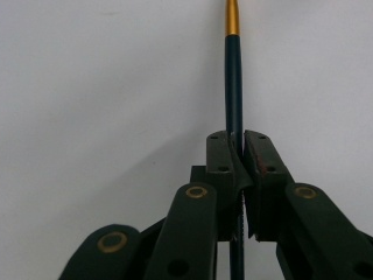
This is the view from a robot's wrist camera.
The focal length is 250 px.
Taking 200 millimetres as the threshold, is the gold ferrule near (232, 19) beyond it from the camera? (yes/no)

no

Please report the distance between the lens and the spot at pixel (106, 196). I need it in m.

0.13

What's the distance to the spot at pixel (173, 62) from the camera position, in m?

0.14

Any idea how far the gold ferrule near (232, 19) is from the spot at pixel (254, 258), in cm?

12

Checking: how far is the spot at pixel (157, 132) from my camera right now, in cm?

13

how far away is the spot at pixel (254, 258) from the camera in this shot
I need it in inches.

5

